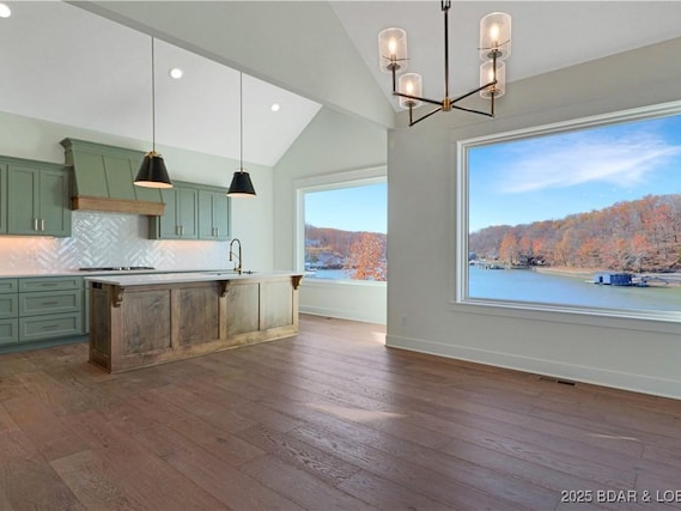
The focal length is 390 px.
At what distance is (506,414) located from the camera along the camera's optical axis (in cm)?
283

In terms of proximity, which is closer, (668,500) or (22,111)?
(668,500)

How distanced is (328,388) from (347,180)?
416 cm

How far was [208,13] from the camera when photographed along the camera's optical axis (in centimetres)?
291

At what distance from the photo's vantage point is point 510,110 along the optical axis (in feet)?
12.9

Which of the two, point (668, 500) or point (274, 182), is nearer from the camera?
point (668, 500)

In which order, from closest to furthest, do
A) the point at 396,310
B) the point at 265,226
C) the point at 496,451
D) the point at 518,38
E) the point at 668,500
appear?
1. the point at 668,500
2. the point at 496,451
3. the point at 518,38
4. the point at 396,310
5. the point at 265,226

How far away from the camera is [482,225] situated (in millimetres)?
4318

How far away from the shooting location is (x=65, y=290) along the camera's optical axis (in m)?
5.05

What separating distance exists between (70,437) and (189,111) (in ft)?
16.6

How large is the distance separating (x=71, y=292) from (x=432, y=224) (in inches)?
183

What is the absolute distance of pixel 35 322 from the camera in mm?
4801

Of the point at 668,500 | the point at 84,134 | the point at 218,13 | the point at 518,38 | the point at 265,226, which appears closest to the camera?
the point at 668,500

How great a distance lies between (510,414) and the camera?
9.29ft

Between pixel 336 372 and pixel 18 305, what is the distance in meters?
3.90

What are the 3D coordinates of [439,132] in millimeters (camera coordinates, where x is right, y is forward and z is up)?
(1133, 4400, 1401)

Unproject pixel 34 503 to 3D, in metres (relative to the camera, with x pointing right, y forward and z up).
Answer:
(-1.46, 1.89, -1.18)

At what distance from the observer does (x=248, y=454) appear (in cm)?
231

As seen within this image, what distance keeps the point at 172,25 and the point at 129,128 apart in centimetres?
388

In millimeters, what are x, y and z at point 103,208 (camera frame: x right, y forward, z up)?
(-3288, 5494, 649)

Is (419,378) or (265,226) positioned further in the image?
(265,226)

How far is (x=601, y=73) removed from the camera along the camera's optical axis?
11.2 feet

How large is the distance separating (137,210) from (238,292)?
2309 mm
